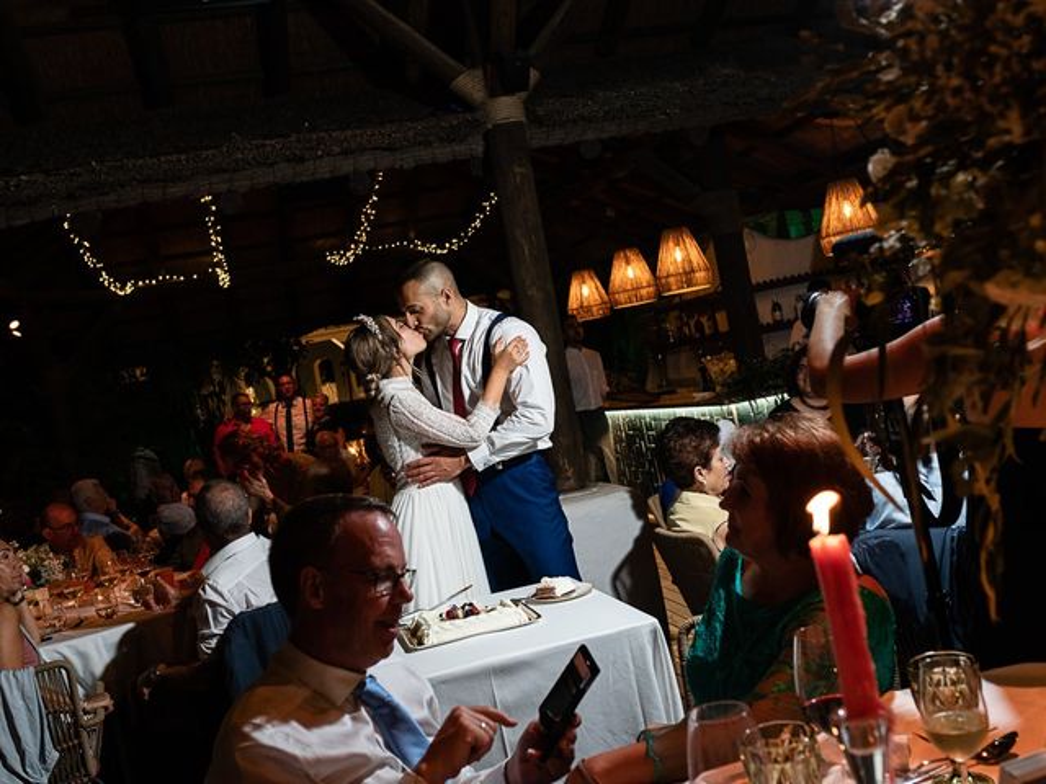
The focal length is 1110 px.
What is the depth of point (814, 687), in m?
1.45
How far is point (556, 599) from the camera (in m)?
3.38
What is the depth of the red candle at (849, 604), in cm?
90.5
